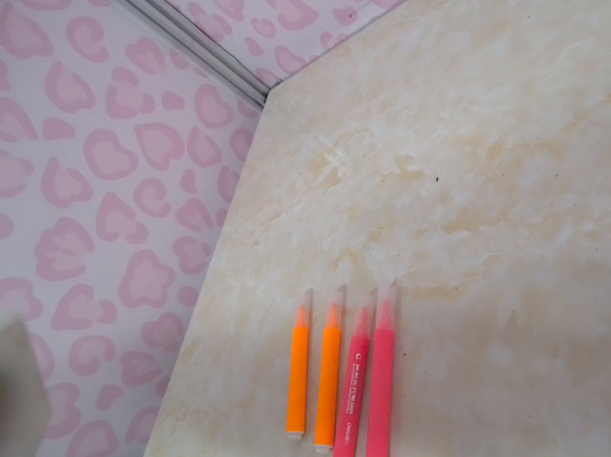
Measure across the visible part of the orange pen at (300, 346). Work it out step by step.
Real size ≈ 13.6 cm
Opposite edges: (294, 438), (305, 293)
Size in the image = sqrt((305 - 294)^2 + (438 - 293)^2) = 145 px
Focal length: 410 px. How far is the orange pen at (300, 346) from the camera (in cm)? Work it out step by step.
Depth = focal length * real size / size in the image = 410 * 13.6 / 145 = 38.5 cm
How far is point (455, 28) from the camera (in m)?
0.41
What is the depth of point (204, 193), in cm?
72.6
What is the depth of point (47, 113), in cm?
57.6
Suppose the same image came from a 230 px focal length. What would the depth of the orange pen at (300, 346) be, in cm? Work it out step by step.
Depth = focal length * real size / size in the image = 230 * 13.6 / 145 = 21.6 cm
